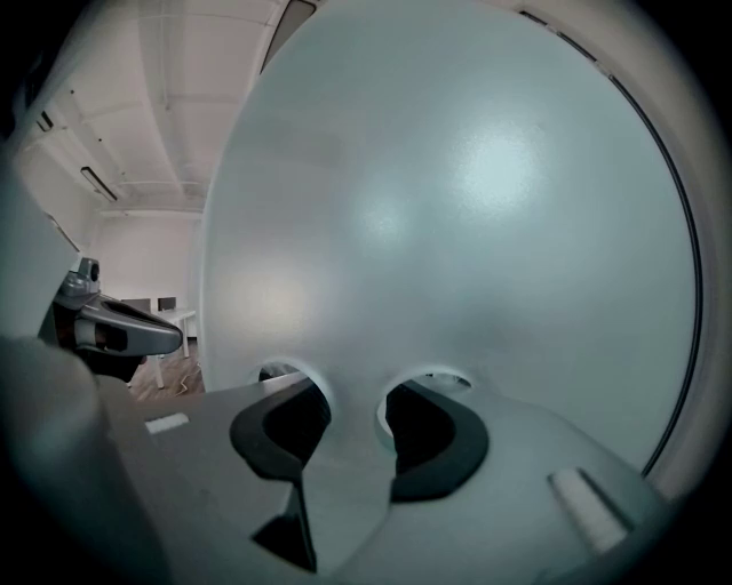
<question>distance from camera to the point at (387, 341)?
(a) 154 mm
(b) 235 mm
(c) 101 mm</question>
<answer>(c) 101 mm</answer>
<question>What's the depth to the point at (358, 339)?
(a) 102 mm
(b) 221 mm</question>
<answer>(a) 102 mm</answer>
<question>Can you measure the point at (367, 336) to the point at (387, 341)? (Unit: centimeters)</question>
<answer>1.2 cm</answer>
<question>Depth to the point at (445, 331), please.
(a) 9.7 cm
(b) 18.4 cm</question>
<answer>(a) 9.7 cm</answer>
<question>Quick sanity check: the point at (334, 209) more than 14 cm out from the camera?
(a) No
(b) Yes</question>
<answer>(a) No</answer>
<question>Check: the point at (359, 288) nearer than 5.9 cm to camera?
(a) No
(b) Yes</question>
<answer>(a) No</answer>
